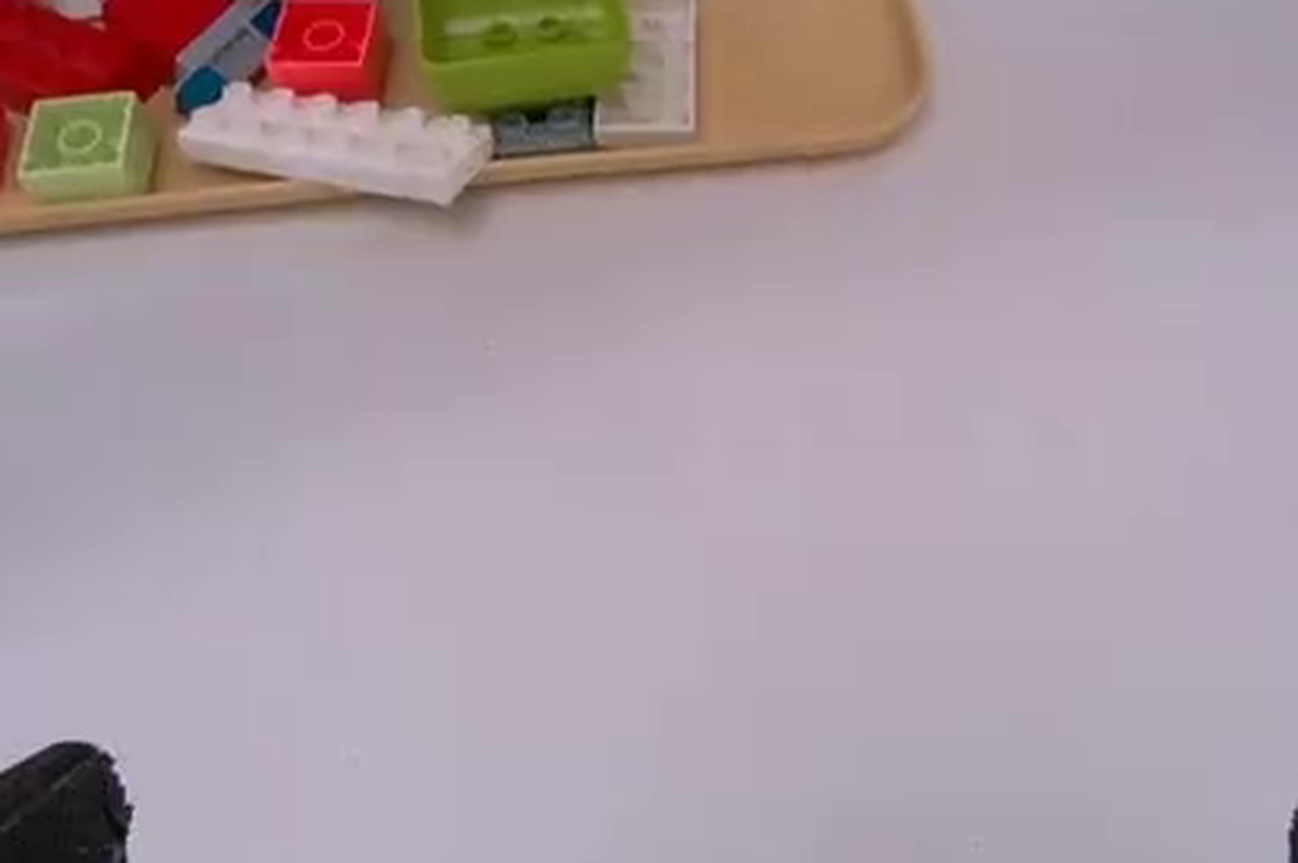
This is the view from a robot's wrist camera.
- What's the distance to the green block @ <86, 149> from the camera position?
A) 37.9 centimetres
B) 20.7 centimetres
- A
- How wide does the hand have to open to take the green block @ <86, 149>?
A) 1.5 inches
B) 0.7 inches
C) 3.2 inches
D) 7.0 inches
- A
